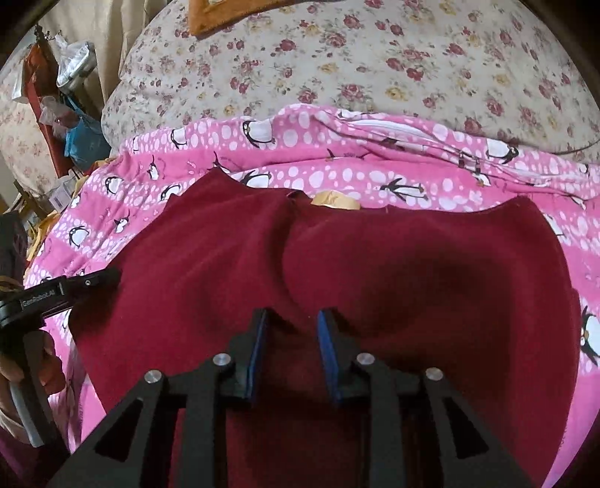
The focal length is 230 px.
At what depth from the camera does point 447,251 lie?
4.12 inches

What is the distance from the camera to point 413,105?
0.655 feet

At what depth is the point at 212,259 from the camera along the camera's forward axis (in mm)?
160

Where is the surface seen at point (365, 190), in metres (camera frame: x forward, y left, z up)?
(0.223, -0.078, 0.068)

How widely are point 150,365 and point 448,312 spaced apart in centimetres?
17.4

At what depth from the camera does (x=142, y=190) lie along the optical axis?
0.39 meters

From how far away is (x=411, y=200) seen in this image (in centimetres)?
19.4

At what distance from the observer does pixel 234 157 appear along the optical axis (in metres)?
0.32

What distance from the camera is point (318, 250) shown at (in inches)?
5.74

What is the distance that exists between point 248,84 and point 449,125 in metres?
0.29

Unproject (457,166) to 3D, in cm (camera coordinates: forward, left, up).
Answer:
(19.7, -19.3, 10.4)

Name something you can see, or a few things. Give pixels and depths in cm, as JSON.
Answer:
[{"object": "dark red garment", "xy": [375, 282], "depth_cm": 11.6}]

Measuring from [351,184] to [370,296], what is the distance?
6.38 inches

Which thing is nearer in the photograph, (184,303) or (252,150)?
(184,303)

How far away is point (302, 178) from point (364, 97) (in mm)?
135

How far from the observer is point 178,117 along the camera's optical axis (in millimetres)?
375

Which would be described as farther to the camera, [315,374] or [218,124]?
[218,124]

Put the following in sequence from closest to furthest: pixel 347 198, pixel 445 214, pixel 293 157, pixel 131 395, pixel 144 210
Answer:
pixel 131 395 < pixel 445 214 < pixel 347 198 < pixel 293 157 < pixel 144 210
